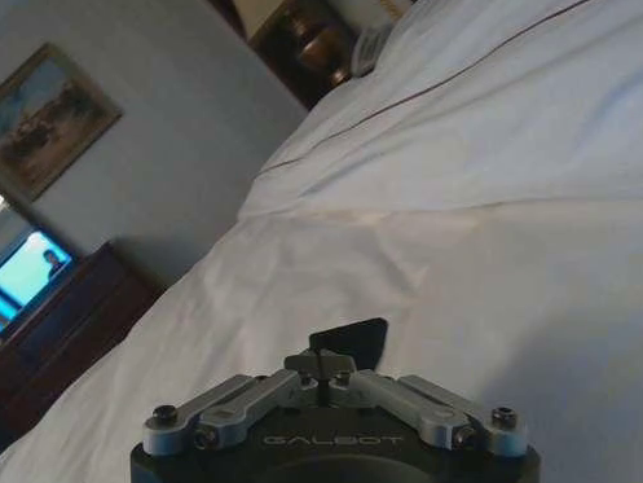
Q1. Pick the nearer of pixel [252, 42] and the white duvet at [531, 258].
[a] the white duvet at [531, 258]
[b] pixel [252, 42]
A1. a

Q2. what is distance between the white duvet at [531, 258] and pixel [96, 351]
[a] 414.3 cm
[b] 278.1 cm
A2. b

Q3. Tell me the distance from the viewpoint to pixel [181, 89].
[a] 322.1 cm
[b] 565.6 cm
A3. a

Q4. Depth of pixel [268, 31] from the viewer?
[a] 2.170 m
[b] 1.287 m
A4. a

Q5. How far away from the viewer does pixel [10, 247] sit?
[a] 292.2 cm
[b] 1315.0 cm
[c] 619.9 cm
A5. a

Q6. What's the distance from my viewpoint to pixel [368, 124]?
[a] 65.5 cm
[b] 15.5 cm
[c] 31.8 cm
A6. a

